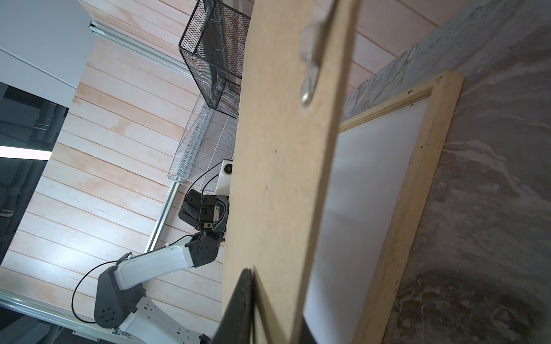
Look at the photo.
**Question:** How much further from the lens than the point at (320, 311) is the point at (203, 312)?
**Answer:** 0.519 metres

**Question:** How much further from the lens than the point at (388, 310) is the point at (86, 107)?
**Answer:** 0.582 metres

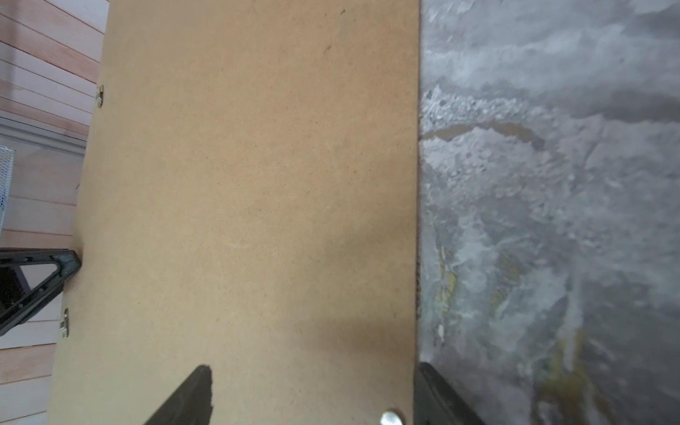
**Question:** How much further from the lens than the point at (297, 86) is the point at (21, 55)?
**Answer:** 0.274 metres

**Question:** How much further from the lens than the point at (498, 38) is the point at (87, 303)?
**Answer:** 0.108 metres

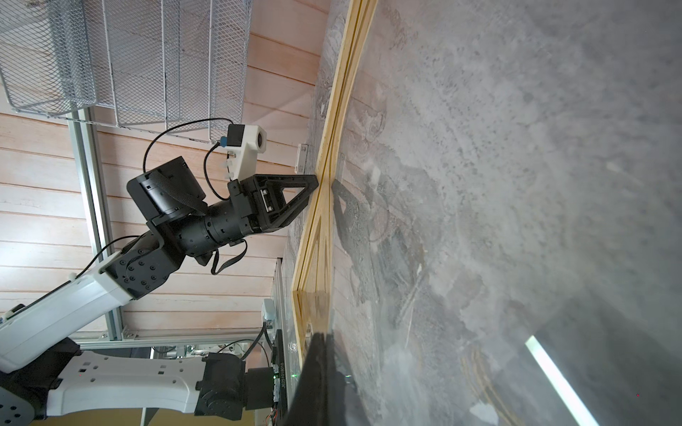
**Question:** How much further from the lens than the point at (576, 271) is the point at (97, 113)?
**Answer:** 0.399 metres

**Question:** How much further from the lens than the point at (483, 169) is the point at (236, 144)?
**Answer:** 0.216 metres

